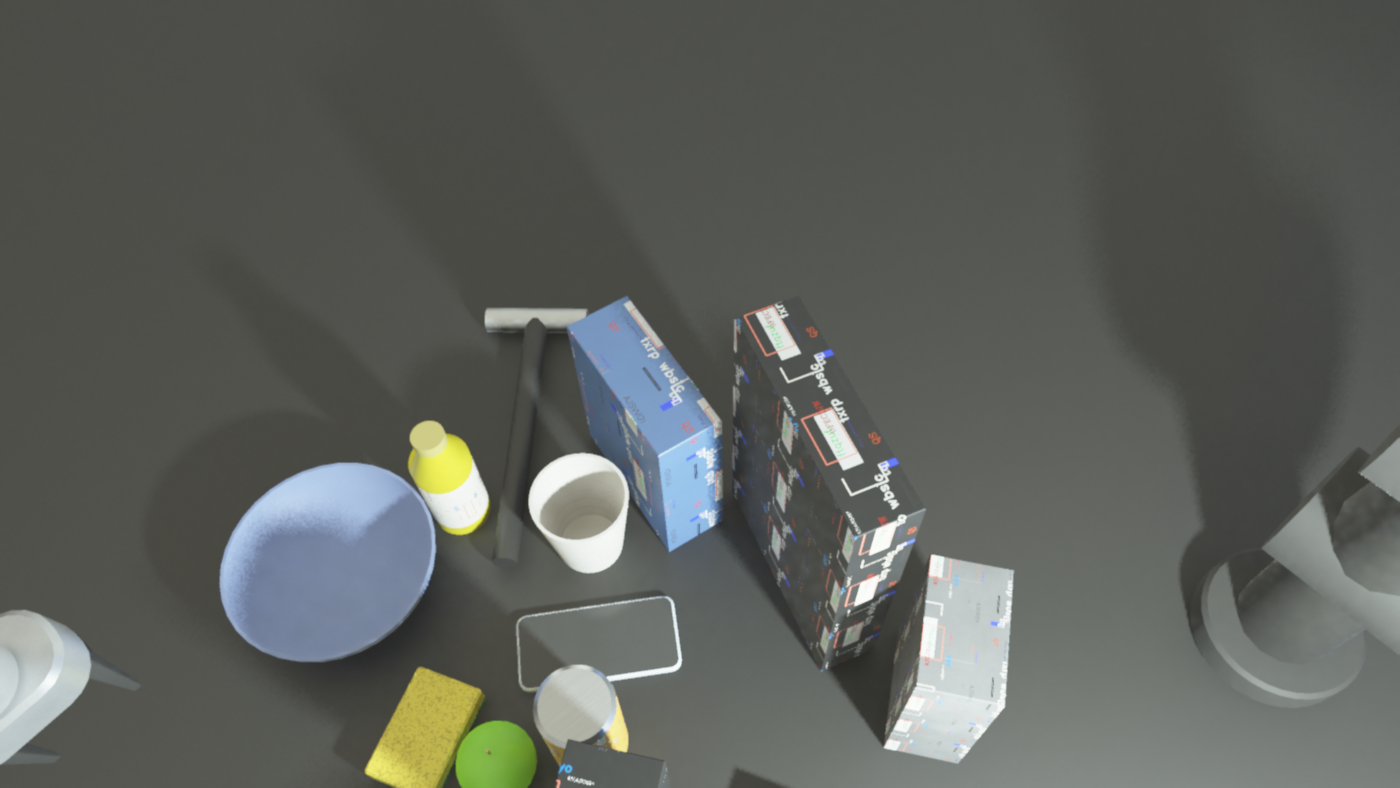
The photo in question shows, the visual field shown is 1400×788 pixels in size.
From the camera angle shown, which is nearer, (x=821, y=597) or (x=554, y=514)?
(x=821, y=597)

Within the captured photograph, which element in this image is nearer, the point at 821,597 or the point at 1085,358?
the point at 821,597

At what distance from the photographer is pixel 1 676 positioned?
0.564 meters

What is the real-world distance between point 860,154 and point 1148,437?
1.581 feet

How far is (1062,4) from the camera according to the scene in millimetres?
1437

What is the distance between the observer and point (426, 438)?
0.924m

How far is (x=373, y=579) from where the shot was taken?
1008mm

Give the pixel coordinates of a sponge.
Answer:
[426, 732]

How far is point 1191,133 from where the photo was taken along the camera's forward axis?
4.279ft

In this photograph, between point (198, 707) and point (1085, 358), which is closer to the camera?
point (198, 707)

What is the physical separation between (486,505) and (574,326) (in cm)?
22.4

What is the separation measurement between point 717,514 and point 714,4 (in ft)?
2.578

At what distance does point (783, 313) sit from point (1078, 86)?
2.518ft

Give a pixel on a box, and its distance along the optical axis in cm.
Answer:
[650,421], 87.4 cm

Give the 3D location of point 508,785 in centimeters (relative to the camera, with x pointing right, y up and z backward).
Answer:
(-15.7, -32.1, -86.1)

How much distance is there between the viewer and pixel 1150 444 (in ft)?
3.523

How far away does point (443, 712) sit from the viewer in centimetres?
91.9

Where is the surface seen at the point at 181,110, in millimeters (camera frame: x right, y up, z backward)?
(-672, 368, -1362)

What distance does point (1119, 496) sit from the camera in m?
1.044
